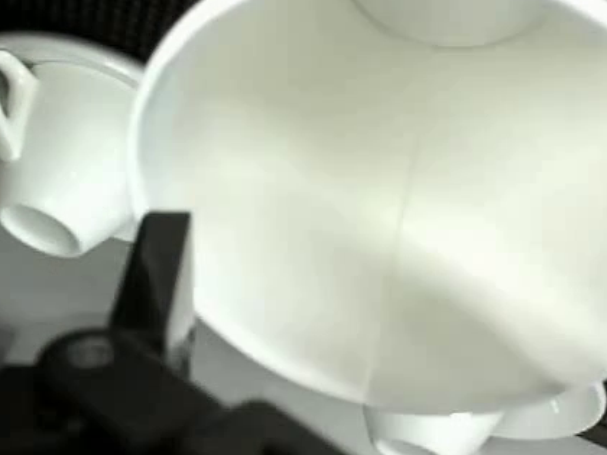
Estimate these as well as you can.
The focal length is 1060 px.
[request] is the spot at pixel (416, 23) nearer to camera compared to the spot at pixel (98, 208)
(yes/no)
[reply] Yes.
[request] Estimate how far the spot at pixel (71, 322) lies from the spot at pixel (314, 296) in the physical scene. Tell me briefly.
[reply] Around 26.6 cm, point to point.
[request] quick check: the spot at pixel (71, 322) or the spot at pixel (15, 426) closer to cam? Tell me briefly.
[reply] the spot at pixel (15, 426)
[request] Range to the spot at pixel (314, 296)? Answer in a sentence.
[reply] That's 21.2 cm.
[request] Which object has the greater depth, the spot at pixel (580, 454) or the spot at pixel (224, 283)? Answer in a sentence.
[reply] The spot at pixel (580, 454) is farther.
